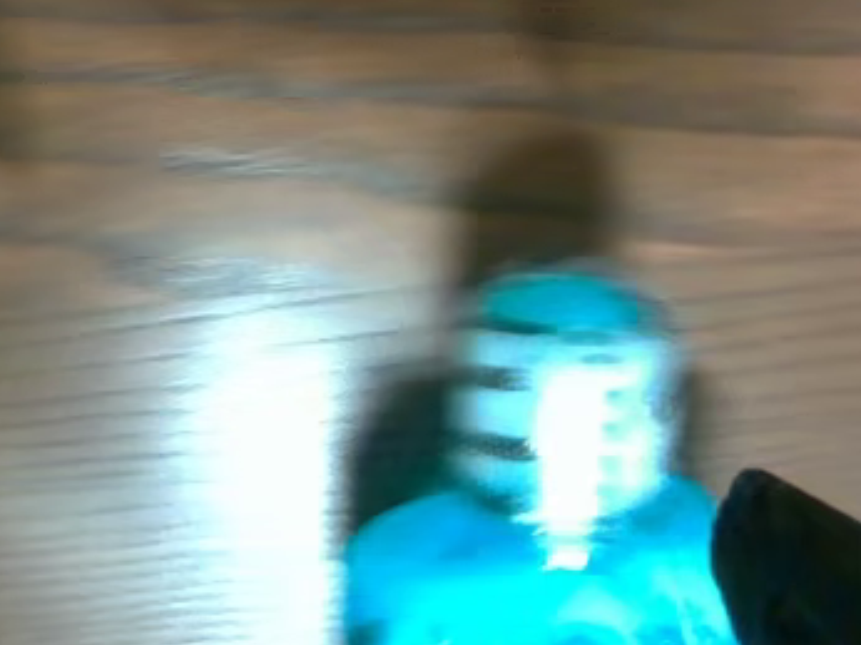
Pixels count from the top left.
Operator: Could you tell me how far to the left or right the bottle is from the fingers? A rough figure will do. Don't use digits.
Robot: right: three centimetres
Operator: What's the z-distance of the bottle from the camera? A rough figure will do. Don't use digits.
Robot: twelve centimetres
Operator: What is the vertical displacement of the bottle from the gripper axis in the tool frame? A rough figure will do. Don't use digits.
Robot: down: three centimetres
